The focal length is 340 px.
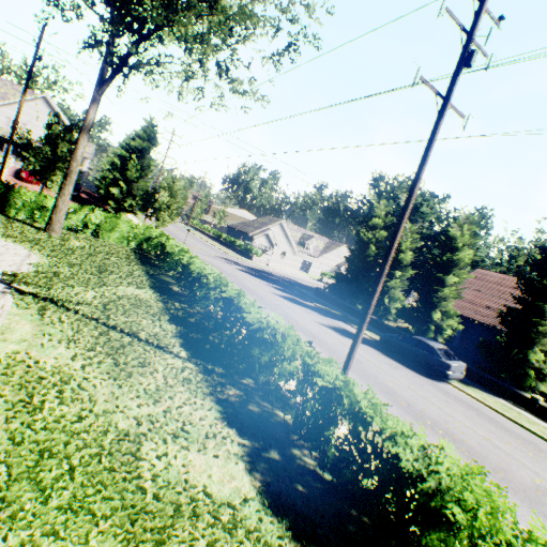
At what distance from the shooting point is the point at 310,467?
23.2 ft

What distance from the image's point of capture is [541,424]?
1580cm

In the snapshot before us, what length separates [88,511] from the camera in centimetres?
461

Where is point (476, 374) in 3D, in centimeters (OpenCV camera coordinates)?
(1211, 597, 1998)

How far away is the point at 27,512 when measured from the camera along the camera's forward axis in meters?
4.35

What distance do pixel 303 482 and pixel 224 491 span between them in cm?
166

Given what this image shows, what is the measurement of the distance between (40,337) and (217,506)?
6.09 metres

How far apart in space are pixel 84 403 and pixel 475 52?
38.4 feet

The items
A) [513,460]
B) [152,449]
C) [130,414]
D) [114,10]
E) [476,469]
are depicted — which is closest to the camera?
[476,469]

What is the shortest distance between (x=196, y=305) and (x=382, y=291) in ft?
58.2

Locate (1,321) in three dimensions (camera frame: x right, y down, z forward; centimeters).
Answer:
(-661, 117, 867)

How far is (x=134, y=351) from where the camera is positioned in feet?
30.9

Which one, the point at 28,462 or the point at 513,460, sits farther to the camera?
the point at 513,460

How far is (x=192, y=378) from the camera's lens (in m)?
9.08

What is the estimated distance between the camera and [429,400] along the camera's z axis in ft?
45.7

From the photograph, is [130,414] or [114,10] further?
[114,10]

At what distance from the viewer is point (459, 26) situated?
822cm

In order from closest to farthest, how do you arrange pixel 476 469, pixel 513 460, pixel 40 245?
1. pixel 476 469
2. pixel 513 460
3. pixel 40 245

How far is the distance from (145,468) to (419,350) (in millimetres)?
16596

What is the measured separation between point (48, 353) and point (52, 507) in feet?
14.2

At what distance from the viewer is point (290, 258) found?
62843 millimetres

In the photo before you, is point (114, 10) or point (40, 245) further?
point (114, 10)

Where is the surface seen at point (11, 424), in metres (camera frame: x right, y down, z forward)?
(-4.12, 2.37, 5.63)
